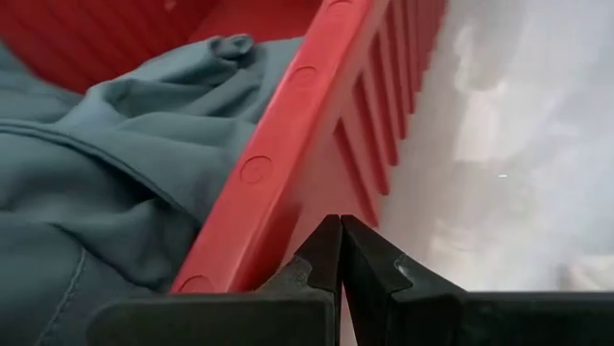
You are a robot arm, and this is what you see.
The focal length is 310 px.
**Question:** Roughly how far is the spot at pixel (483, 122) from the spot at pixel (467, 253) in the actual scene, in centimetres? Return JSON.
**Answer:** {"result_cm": 13.6}

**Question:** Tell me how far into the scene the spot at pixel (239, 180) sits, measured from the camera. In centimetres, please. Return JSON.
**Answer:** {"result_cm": 10.0}

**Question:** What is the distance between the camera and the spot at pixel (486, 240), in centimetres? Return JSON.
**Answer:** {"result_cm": 25.0}

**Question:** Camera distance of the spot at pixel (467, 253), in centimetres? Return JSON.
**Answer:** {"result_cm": 25.0}

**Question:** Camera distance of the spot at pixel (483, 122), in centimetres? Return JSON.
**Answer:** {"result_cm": 30.6}

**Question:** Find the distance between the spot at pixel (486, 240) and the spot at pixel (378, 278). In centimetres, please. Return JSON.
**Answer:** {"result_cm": 22.9}

